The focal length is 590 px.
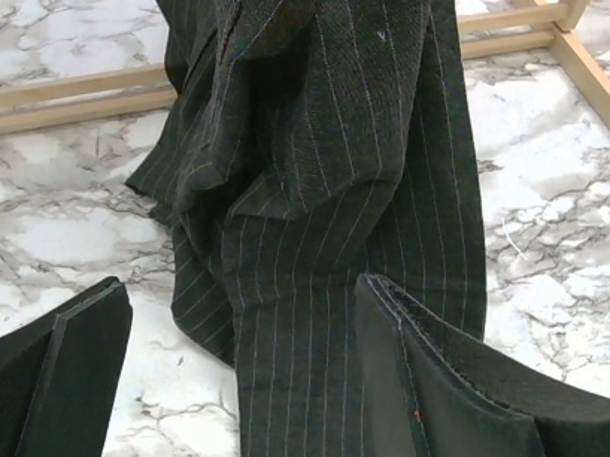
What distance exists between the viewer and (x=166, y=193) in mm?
442

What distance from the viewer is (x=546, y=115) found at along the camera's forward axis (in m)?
0.536

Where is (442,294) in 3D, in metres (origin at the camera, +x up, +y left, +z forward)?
(-0.038, -0.079, 0.347)

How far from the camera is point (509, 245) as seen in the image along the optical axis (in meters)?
0.457

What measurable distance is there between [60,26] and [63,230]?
0.248 m

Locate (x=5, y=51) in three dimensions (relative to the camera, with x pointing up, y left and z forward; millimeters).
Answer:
(170, 289, 540)

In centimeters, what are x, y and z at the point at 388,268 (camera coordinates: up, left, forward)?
(-2.3, -4.8, 34.5)

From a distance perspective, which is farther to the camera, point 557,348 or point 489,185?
point 489,185

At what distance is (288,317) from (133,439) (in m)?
0.123

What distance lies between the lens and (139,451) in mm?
357

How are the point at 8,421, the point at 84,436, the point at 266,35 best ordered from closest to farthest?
the point at 8,421 → the point at 84,436 → the point at 266,35

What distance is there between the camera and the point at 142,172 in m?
0.456

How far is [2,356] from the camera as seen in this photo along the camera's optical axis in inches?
3.48

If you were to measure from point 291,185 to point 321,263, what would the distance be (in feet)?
0.327

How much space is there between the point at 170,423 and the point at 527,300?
26.3cm

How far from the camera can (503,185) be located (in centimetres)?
48.9

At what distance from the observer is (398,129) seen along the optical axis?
8.87 inches

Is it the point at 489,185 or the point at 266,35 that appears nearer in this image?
the point at 266,35

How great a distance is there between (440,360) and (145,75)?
451 millimetres

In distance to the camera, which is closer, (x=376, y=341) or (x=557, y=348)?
(x=376, y=341)

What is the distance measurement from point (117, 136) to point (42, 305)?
16.1 cm

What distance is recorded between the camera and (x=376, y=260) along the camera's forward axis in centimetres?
34.2

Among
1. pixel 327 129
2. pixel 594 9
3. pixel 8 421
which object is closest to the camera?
pixel 8 421
